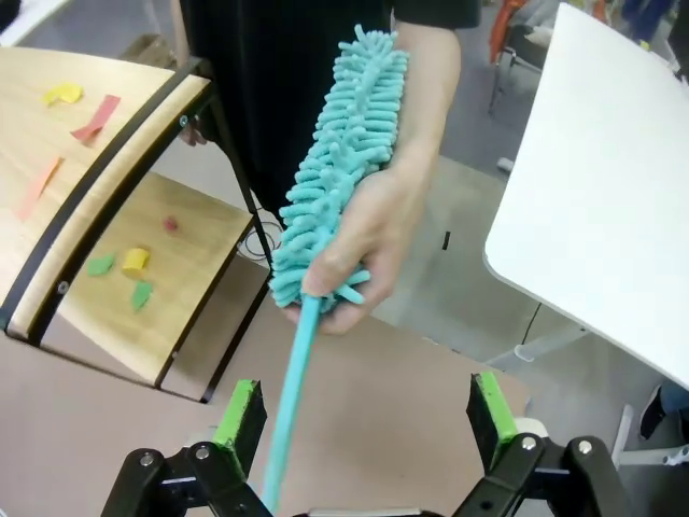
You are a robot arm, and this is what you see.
How much further from the camera does the surface at (x=445, y=213) appear to be than the surface at (x=379, y=211)?
~53.2 inches
What's the spatial distance between the surface at (x=460, y=180) and the surface at (x=19, y=293)?
~67.6 inches
Looking at this photo, what's the depth of the surface at (x=268, y=47)?
~18.1 inches
Is the duster at pixel (x=345, y=152) located more distant from the camera compared to the surface at (x=460, y=180)?
no
Is it more than 150 inches from the camera to the surface at (x=465, y=177)?
no
What distance separates the surface at (x=19, y=293) from the camera?
~6.0 inches
